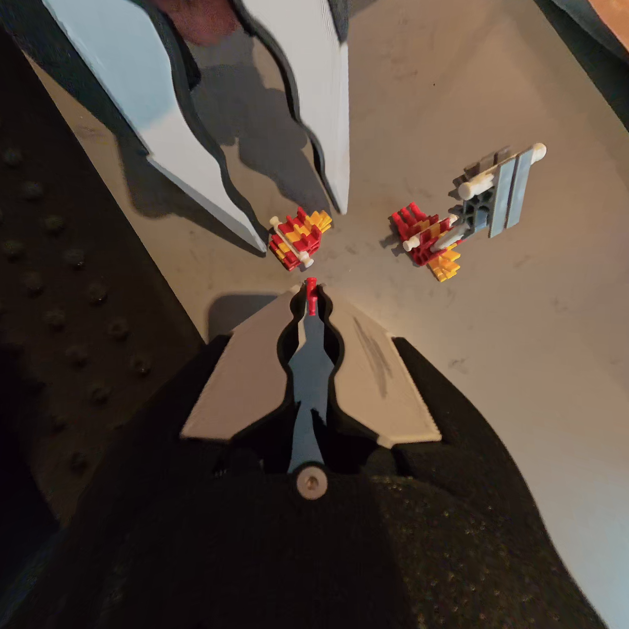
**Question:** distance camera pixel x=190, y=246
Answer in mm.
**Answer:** The distance from the camera to pixel x=190, y=246 is 160 mm.

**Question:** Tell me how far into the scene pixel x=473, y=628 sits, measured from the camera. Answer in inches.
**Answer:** Pixel x=473, y=628 lies at roughly 1.4 in from the camera.

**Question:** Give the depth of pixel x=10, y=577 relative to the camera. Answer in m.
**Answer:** The estimated depth of pixel x=10, y=577 from the camera is 0.156 m.

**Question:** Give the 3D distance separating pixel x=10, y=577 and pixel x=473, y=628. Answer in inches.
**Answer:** The straight-line distance between pixel x=10, y=577 and pixel x=473, y=628 is 10.2 in.

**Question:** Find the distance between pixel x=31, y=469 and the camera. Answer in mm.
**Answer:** The z-distance from the camera to pixel x=31, y=469 is 127 mm.

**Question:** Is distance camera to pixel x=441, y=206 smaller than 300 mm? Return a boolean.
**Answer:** true

